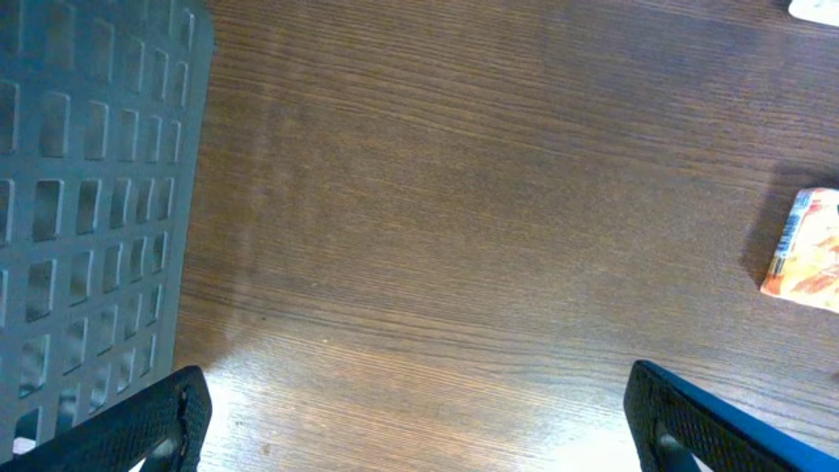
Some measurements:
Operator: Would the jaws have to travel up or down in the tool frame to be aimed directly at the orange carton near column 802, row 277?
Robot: down
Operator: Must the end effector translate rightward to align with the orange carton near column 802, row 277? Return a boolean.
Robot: true
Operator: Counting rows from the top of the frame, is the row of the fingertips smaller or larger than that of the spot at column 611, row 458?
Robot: smaller
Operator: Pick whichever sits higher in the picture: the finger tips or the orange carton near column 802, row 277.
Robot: the orange carton near column 802, row 277
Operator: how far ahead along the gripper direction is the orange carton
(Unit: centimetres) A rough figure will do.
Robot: 17
